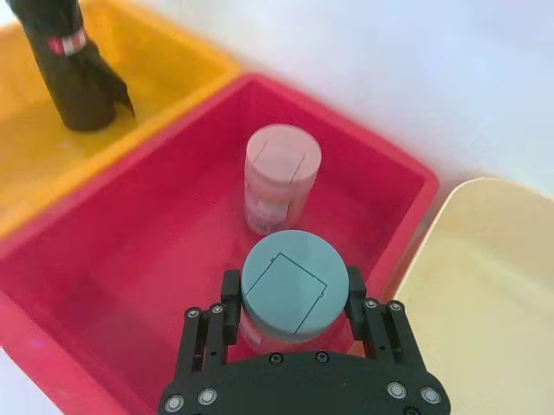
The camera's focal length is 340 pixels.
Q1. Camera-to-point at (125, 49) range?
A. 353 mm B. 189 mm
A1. A. 353 mm

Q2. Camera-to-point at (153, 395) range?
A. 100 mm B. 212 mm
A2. B. 212 mm

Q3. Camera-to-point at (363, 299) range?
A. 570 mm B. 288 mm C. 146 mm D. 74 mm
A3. C. 146 mm

